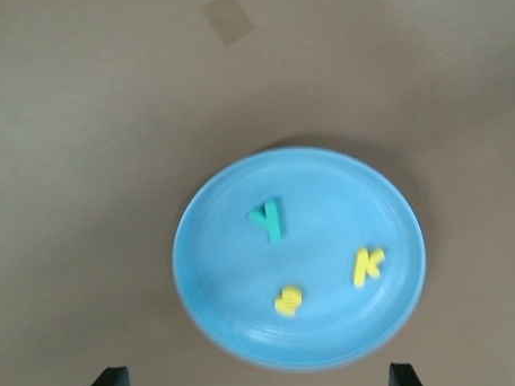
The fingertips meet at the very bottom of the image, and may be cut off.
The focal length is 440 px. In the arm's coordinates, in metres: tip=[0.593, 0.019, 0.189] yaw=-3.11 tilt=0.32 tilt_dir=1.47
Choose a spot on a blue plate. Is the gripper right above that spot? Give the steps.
Blue plate: at (339, 208)
Where the gripper would land: (285, 191)
Gap right in the image: about 0.042 m
Gap up in the image: about -0.014 m
Image right, in the arm's axes = (cos(yaw), sin(yaw)) = (cos(-3.11), sin(-3.11)) = (-1.000, -0.032)
Image up, in the arm's axes = (-sin(yaw), cos(yaw)) = (0.032, -1.000)
Move = gap right * image right + gap up * image up = 0.042 * (-1.000, -0.032) + (-0.014) * (0.032, -1.000) = (-0.042, 0.013) m
Goal = tip + move = (0.593, 0.019) + (-0.042, 0.013) = (0.551, 0.032) m
Length of the move = sqrt((-0.042)^2 + 0.013^2) = 0.044 m
Lined up (within 0.02 m)? 0.044 >= 0.02, so no
